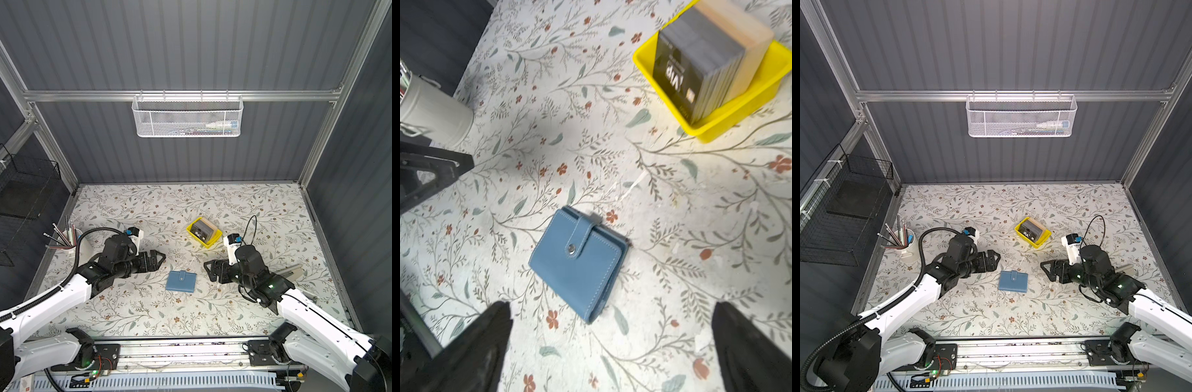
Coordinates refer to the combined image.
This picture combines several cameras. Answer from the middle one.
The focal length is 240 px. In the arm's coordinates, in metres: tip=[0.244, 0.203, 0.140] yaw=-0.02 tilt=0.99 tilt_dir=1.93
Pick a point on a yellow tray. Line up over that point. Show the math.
Yellow tray: at (743, 112)
Spot straight below the gripper: (689, 306)
Error right in the image ≈ 0.070 m
Error up in the image ≈ 0.146 m
Image right, in the arm's axes = (cos(yaw), sin(yaw)) = (cos(-0.02), sin(-0.02)) = (1.000, -0.020)
Image up, in the arm's axes = (-sin(yaw), cos(yaw)) = (0.020, 1.000)
Move = error right · image right + error up · image up = 0.070 · (1.000, -0.020) + 0.146 · (0.020, 1.000) = (0.073, 0.145) m
Goal = tip + move = (0.244, 0.203) + (0.073, 0.145) = (0.317, 0.348) m
Length of the move = √(0.073² + 0.145²) = 0.162 m
Lined up already (within 0.02 m)? 0.162 ≥ 0.02, so no
